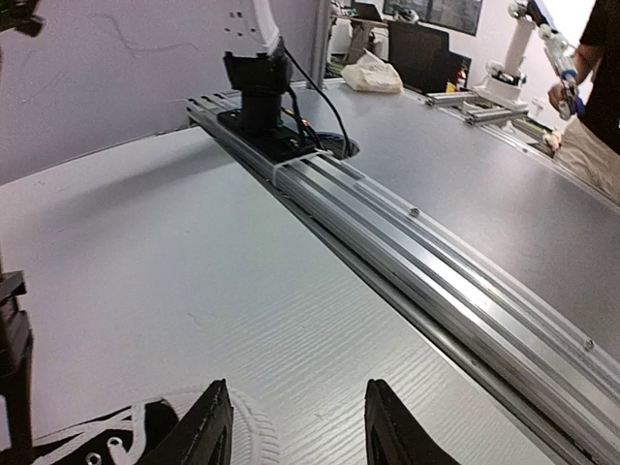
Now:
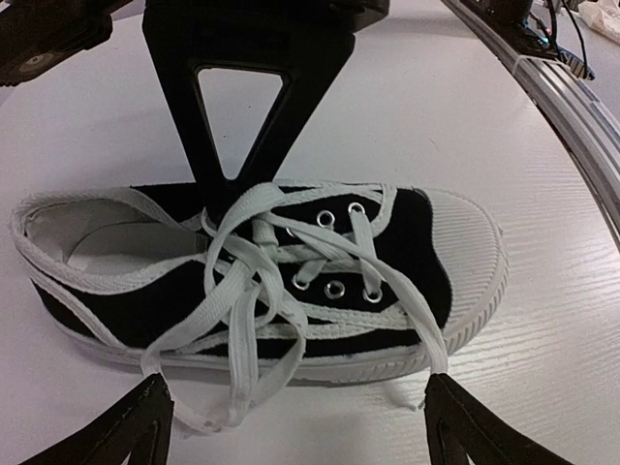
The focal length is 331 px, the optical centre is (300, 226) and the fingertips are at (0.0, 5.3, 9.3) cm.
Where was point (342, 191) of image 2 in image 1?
[99, 430]
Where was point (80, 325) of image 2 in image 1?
out of view
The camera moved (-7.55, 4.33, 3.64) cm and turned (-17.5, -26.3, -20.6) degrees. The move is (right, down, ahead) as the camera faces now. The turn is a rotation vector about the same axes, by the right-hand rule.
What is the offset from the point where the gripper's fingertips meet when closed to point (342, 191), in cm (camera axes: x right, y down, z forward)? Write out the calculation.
In image 1: (99, 430)
Lens distortion: too large to triangulate
Depth by eye: about 15.1 cm
Right of the camera = (x - centre x) * depth / focal length = (342 - 300) * 15.1 / 331 = 1.9 cm
Down from the camera = (y - centre y) * depth / focal length = (191 - 226) * 15.1 / 331 = -1.6 cm
Offset = (right, down, depth) - fingertips = (1.9, -1.6, 15.1) - (0.0, 5.3, 9.3) = (1.9, -6.9, 5.8) cm
Between the fingers? no
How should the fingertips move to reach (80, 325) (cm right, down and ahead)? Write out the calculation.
In image 1: out of view, so can't triangulate
Depth by eye: about 11.7 cm
Right of the camera: about -9.5 cm
Down from the camera: about 4.3 cm
Offset = (right, down, depth) - fingertips = (-9.5, 4.3, 11.7) - (0.0, 5.3, 9.3) = (-9.5, -1.0, 2.4) cm
Between the fingers? no
